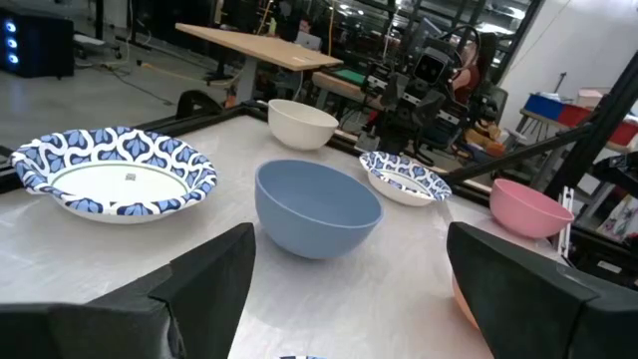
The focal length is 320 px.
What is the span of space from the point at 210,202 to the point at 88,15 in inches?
177.27

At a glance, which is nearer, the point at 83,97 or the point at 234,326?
the point at 234,326

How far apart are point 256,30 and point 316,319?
141.63 inches

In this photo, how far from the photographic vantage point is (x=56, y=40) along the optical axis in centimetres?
261.1

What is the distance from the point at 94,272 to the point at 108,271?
10 mm

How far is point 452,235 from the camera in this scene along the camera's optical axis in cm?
10.4

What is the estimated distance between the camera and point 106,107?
99.49 inches

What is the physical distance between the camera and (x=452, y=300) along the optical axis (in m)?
0.393

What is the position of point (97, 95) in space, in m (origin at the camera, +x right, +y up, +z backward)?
(-1.877, 0.733, -2.666)

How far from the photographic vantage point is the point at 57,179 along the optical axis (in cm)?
34.4

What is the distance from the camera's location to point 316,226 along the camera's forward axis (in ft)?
1.024

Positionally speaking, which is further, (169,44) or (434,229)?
(169,44)

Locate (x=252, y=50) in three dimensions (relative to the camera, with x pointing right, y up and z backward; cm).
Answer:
(-41.0, 78.7, -190.8)

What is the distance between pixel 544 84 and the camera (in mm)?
4163

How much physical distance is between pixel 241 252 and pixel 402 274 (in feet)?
1.165

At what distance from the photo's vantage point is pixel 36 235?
28.5 cm

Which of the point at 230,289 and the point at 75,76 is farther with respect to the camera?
the point at 75,76

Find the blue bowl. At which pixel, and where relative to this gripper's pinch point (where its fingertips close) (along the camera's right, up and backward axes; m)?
(317,208), offset (-0.016, -0.016, -0.328)
